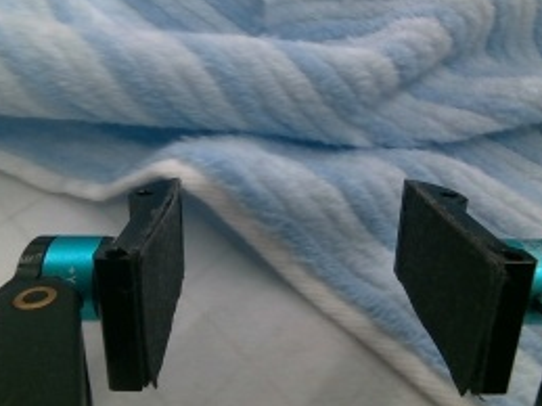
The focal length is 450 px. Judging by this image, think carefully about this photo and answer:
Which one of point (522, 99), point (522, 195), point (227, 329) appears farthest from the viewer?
point (522, 99)

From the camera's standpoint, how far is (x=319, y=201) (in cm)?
10.6

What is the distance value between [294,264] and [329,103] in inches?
1.82

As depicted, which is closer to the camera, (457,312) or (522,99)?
(457,312)

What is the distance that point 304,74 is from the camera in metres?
0.127

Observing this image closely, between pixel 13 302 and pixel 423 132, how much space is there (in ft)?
0.393

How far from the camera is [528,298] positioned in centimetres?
7.0

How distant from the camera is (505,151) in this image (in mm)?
150

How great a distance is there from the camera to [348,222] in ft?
0.362

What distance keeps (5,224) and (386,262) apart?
0.323ft

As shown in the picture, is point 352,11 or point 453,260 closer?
point 453,260

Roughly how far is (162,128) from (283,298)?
5.5cm

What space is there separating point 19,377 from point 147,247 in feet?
0.085

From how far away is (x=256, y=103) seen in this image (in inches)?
4.68

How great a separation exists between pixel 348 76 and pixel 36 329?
0.103 meters

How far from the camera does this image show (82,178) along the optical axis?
0.114m

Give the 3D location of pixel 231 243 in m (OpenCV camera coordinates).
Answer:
(-0.010, 0.010, 0.112)

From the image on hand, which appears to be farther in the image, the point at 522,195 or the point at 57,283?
the point at 522,195

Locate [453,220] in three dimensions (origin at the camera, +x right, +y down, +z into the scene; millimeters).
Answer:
(32, 3, 82)

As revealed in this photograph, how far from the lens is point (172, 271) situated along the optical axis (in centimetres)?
8.6

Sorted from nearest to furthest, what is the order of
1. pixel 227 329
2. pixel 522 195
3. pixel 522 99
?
1. pixel 227 329
2. pixel 522 195
3. pixel 522 99

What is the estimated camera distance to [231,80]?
120 mm

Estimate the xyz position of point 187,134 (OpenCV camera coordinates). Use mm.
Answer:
(-22, -18, 118)
